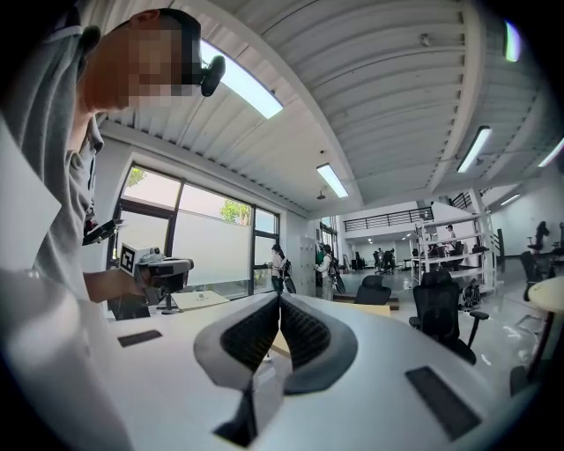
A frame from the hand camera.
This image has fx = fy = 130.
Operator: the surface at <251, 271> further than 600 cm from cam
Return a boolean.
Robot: false
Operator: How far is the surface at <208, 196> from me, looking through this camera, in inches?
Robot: 94.2 in
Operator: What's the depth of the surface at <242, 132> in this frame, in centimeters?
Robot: 153.6 cm
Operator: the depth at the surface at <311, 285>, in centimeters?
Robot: 344.3 cm
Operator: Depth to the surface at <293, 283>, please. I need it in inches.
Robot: 115.1 in
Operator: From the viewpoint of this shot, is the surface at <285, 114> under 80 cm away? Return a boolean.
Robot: false
